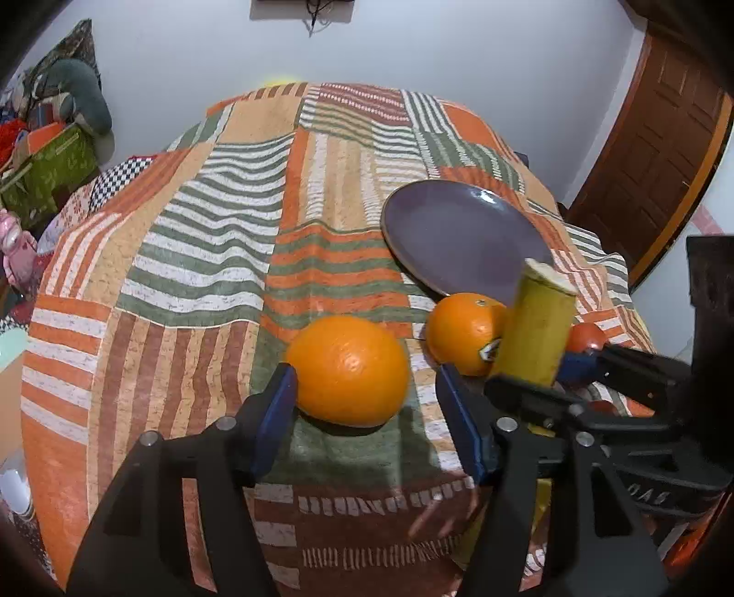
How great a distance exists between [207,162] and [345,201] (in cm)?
19.4

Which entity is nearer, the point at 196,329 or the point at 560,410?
the point at 560,410

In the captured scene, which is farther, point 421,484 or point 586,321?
point 586,321

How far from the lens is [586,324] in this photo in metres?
0.18

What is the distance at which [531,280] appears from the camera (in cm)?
12.1

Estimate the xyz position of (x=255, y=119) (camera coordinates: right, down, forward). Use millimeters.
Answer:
(-173, -272, 347)

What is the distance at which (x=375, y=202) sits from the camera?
297mm

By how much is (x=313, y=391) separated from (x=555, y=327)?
0.12 meters

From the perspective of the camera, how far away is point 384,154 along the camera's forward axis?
0.38 metres

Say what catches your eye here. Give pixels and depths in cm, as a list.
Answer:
- big orange (351, 369): 12.1 cm
- striped patchwork cloth (191, 256): 19.6 cm

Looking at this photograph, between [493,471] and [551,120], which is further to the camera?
[551,120]

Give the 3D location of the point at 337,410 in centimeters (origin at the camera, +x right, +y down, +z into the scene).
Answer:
(-1.4, 5.2, 12.1)

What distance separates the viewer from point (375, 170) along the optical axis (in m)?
0.35

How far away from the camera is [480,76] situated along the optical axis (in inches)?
39.38

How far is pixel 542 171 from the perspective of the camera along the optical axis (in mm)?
1559

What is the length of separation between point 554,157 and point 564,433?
6.883ft

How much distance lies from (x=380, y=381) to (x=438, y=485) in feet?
0.24

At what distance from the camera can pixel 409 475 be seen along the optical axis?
130 millimetres
